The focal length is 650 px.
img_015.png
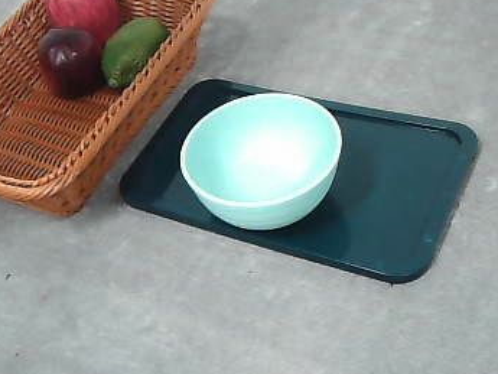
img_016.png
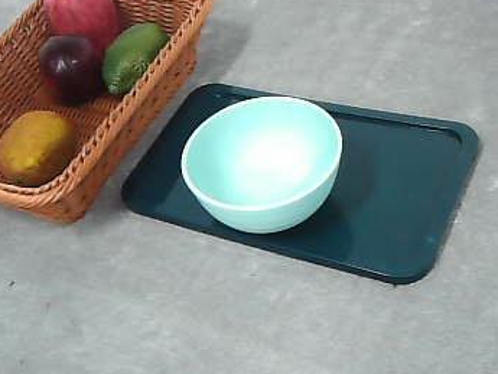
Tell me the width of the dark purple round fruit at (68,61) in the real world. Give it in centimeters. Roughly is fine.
5 cm
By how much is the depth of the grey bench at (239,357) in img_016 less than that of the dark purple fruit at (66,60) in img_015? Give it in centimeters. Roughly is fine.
15 cm
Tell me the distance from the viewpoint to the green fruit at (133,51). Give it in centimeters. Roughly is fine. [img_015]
59 cm
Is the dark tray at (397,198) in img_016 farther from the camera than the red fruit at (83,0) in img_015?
No
